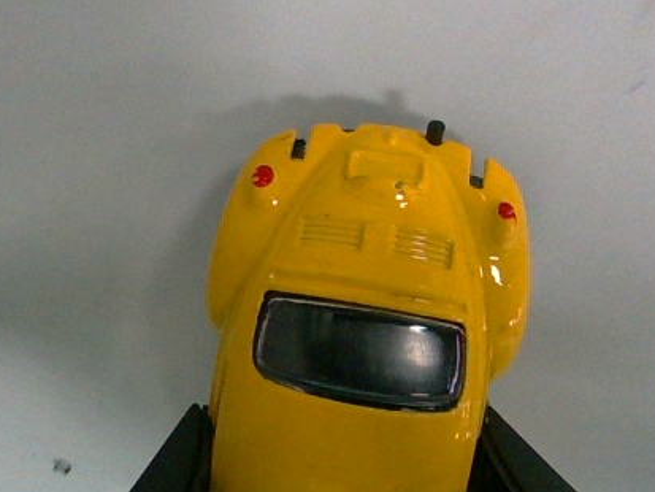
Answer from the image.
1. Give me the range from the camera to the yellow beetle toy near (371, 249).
about 7.9 cm
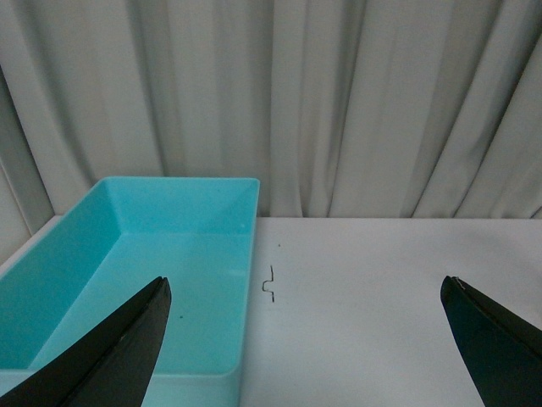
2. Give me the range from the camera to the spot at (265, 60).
about 46.4 cm
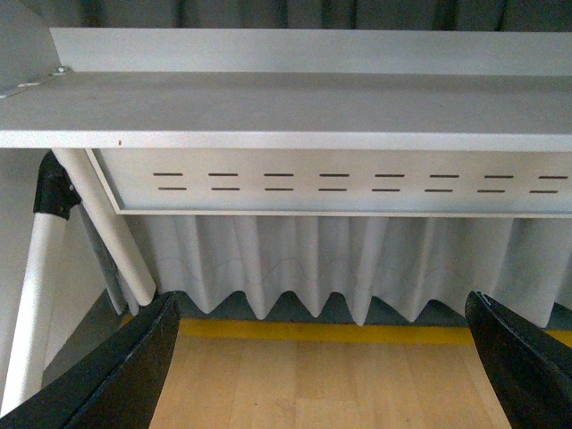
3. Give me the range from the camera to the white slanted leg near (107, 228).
about 58.6 cm
